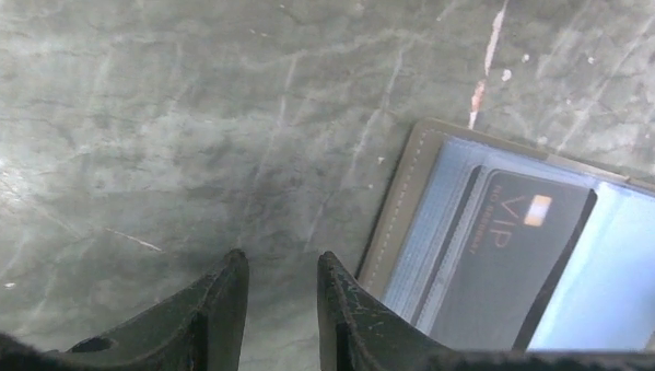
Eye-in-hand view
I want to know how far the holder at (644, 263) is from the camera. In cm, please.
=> 20.6cm.
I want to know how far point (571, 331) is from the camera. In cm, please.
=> 20.7cm.
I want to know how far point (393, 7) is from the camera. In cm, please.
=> 14.2cm.
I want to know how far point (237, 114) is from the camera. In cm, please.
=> 13.5cm.
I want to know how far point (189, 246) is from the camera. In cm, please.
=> 14.2cm.
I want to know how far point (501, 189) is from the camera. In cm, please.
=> 16.7cm.
